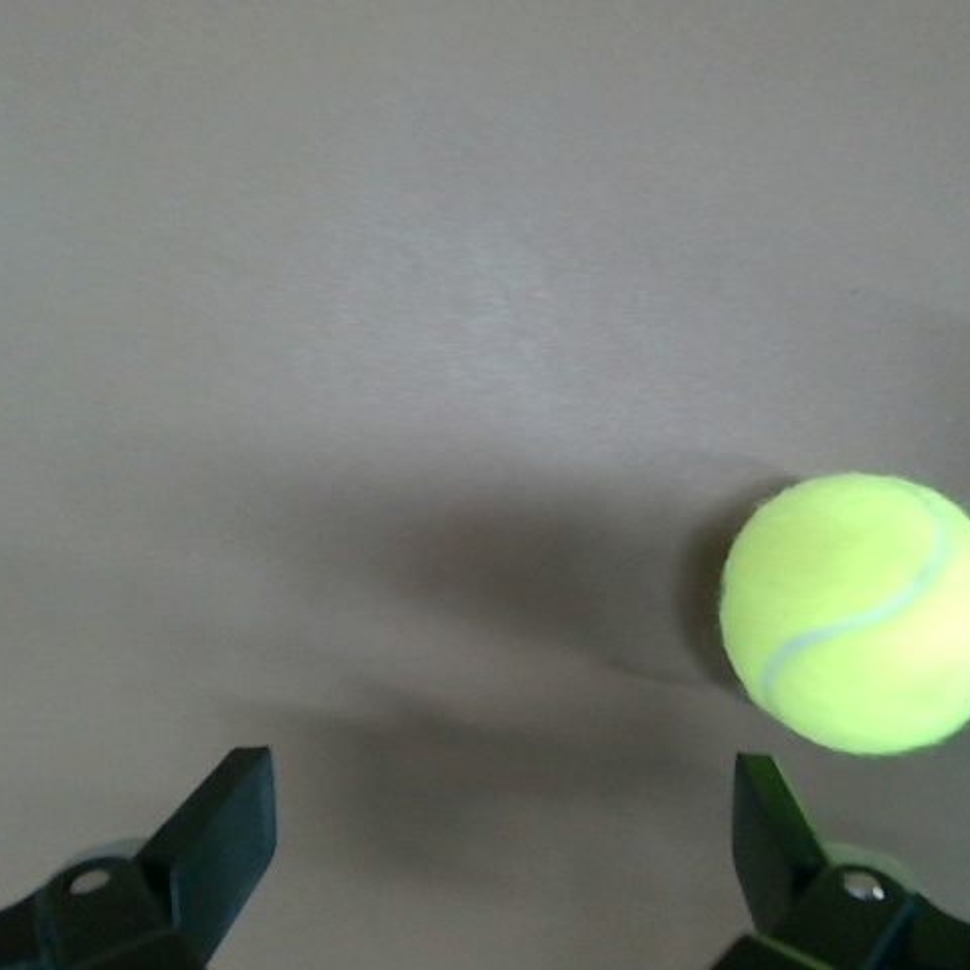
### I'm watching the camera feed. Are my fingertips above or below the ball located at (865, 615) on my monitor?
below

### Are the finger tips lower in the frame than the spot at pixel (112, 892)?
no

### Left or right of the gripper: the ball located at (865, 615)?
right

